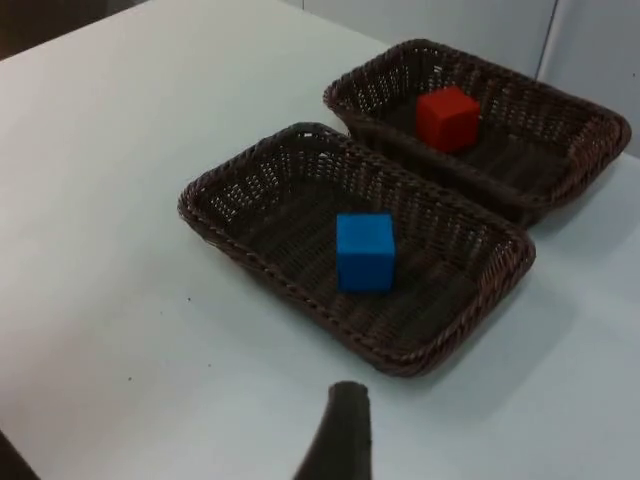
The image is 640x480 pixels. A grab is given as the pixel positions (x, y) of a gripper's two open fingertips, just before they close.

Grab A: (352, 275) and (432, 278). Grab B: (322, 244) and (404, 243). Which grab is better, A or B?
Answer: B

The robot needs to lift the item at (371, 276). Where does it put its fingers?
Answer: [[325, 258], [402, 257]]

